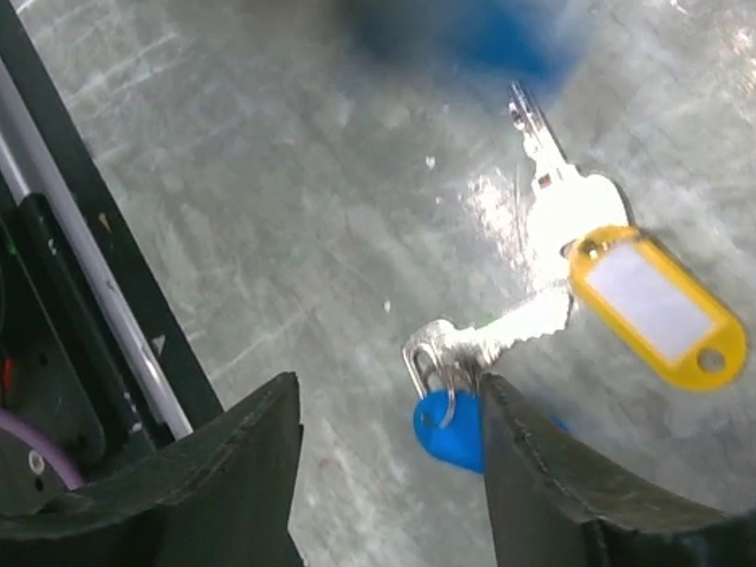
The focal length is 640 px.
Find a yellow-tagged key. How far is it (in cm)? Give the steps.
Location: (672, 322)
Edges: (582, 238), (732, 378)
Apparent size = √((732 − 582)² + (378 − 238)²) = 205 px
Actual size ≈ 4.8 cm
Distance from the camera = focal length × actual size / apparent size = 640 × 4.8 / 205 = 15.0 cm
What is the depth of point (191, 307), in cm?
23.6
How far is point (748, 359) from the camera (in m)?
0.147
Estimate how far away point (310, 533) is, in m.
0.217
